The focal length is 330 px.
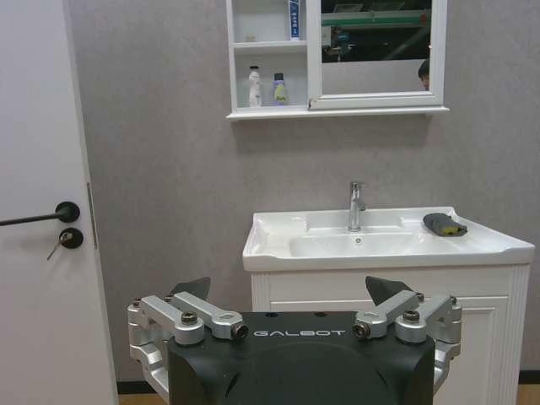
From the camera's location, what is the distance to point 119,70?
50.49 inches

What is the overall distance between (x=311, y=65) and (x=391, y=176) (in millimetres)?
534

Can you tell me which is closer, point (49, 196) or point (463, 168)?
point (49, 196)

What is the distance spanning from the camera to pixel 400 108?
1176 mm

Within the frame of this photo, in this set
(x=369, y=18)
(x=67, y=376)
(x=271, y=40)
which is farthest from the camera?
(x=271, y=40)

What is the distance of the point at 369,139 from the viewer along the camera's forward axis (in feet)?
4.278

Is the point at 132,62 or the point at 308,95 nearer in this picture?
the point at 308,95

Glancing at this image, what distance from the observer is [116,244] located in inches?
54.79

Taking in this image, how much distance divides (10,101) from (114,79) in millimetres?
672

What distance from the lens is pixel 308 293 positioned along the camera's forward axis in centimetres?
92.4

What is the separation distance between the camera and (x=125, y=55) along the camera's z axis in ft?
4.180

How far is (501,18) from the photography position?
122.4cm

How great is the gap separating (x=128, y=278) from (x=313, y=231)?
813mm

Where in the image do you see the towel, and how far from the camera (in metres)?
(445, 224), 1.167 metres

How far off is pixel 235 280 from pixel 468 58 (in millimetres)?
1270

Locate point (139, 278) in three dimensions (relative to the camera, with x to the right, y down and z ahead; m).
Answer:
(-0.566, 0.304, 1.417)

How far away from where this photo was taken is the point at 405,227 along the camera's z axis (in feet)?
4.242

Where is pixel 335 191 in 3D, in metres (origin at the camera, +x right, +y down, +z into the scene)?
(0.258, -0.061, 1.340)
